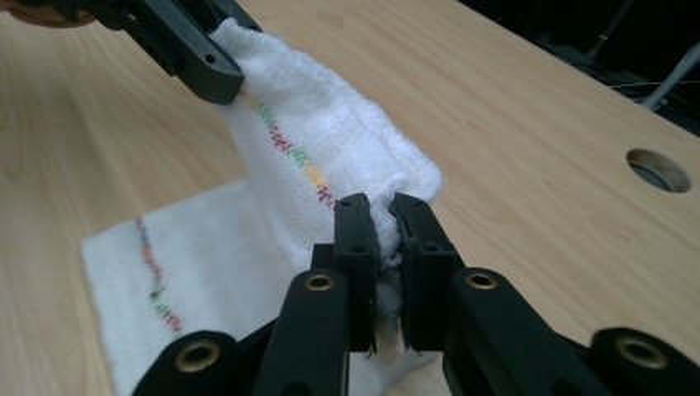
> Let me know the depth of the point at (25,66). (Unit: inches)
10.6 inches.
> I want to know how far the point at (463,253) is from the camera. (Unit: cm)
21.5 centimetres, roughly.
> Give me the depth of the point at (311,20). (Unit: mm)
The depth is 372 millimetres.
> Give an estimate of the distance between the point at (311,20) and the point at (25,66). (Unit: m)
Looks like 0.244 metres.
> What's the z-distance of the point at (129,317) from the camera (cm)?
That's 16.7 centimetres.
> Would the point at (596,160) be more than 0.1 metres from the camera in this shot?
yes
